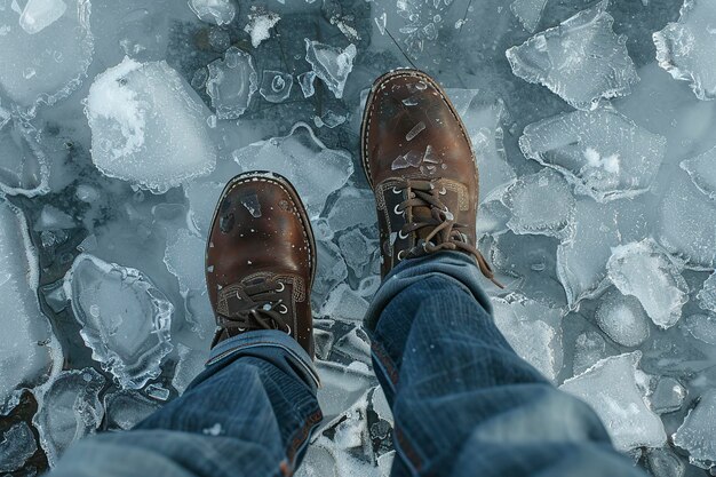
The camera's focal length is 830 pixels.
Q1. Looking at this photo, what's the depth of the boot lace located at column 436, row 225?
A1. 0.792 meters, roughly.

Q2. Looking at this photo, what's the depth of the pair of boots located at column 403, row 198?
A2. 0.811 meters, roughly.

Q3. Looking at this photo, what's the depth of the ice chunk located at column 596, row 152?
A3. 0.833 meters, roughly.

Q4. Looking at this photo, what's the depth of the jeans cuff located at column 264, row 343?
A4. 0.741 meters, roughly.

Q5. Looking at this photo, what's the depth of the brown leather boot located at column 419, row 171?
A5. 0.828 meters, roughly.

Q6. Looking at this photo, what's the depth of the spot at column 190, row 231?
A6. 0.846 meters, roughly.

